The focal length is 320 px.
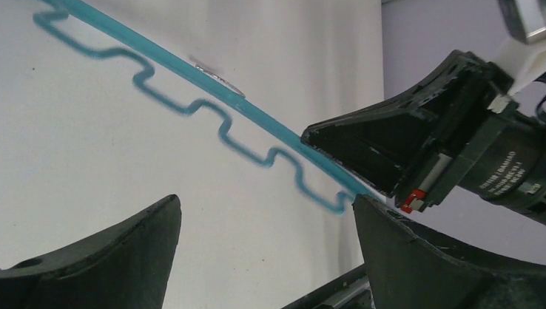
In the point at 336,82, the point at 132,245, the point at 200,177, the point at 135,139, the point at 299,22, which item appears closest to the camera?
the point at 132,245

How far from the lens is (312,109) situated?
1.649ft

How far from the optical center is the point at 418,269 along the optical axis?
0.279 ft

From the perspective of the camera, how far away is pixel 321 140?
0.791 feet

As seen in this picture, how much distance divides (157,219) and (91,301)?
0.148 feet

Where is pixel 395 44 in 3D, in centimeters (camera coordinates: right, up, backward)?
(33.3, 29.9, -87.2)

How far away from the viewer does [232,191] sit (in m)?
0.343

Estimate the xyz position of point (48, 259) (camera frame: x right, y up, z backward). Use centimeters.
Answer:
(-5.5, -2.6, -7.6)

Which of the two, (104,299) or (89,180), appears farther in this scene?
(89,180)

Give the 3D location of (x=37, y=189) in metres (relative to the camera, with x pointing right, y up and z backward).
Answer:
(-0.148, -0.022, -0.196)

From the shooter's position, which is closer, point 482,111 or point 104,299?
point 104,299

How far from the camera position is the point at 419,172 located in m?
0.203

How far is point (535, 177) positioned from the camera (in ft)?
0.615

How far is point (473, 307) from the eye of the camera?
0.203 feet

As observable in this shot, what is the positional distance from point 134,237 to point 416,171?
17.7 cm

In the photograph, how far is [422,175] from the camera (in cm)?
20.2

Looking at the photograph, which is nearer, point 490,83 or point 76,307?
point 76,307

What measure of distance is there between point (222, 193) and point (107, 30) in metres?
0.177

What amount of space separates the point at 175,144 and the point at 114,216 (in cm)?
8.1

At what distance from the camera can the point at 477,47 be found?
0.760 m

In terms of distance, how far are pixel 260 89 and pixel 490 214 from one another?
638 mm

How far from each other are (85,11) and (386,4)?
0.865 meters

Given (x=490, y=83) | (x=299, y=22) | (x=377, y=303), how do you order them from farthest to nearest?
(x=299, y=22) > (x=490, y=83) > (x=377, y=303)
